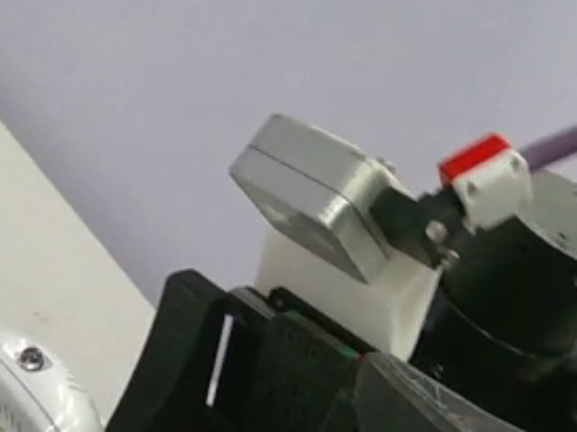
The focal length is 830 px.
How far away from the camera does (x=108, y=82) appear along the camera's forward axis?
35.50 inches

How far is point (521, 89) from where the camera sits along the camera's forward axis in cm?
79.0

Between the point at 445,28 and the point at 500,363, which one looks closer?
the point at 500,363

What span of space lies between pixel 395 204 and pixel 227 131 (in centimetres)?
65.9

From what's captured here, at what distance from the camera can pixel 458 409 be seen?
11.5 centimetres

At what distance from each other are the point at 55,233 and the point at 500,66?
0.45m

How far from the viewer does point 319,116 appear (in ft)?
2.77

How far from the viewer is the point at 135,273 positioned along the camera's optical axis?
3.001ft

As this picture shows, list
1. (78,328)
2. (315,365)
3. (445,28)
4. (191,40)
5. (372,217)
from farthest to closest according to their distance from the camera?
(191,40) > (445,28) > (78,328) > (315,365) > (372,217)

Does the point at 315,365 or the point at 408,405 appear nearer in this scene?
the point at 408,405

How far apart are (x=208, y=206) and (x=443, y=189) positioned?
66.8cm

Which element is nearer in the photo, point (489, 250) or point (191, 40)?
point (489, 250)

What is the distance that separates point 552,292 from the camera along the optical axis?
0.893 feet

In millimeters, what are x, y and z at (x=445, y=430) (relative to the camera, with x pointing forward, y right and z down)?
(105, 19, 27)

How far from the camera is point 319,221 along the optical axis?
8.45 inches

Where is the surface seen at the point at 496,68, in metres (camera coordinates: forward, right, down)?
(0.794, 0.186, -0.133)

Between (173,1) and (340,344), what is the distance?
2.276ft

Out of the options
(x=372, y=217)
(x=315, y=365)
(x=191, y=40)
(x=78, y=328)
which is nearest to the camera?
(x=372, y=217)

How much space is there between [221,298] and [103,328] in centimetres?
53.6

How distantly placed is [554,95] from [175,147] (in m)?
0.37

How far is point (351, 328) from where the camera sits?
251 mm

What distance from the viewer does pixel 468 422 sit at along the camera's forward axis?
108 mm

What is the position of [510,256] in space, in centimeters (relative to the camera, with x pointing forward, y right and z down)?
(27.2, 6.9, 1.3)
